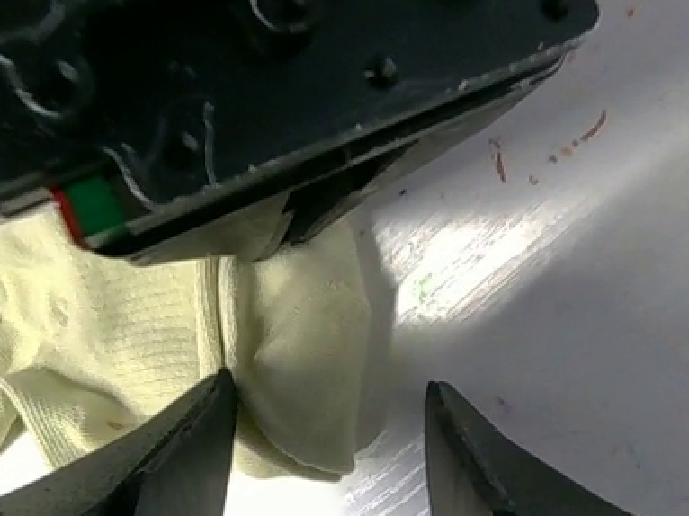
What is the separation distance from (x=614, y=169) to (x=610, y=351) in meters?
0.04

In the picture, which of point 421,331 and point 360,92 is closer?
point 360,92

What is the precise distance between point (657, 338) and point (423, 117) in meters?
0.08

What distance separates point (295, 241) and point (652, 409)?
7.7cm

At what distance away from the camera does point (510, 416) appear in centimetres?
14.5

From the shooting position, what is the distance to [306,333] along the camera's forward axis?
14.3 centimetres

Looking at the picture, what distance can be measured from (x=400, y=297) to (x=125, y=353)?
0.07m

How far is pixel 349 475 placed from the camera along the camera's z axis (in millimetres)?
163

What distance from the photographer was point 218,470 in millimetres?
126

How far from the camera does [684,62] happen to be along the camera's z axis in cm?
12.7

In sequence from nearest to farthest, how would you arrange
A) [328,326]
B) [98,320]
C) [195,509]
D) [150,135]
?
[150,135] < [195,509] < [328,326] < [98,320]

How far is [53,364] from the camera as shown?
0.18 metres

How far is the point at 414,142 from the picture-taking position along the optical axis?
0.301ft

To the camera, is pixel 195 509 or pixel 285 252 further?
pixel 285 252

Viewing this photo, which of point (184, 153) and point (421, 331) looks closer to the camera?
point (184, 153)

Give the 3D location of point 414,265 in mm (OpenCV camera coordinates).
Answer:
(15, 2, 153)

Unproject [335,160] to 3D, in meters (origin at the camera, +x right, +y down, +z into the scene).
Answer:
(-0.001, -0.011, 0.079)

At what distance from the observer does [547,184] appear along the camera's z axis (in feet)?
0.46

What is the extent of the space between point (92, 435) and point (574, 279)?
0.12 metres

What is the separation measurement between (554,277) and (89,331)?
0.363 feet

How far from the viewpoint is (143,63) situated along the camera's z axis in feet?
0.20

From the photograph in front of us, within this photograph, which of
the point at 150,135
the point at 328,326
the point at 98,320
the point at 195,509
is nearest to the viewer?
the point at 150,135

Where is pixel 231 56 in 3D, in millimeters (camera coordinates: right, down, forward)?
(-10, -18, 63)
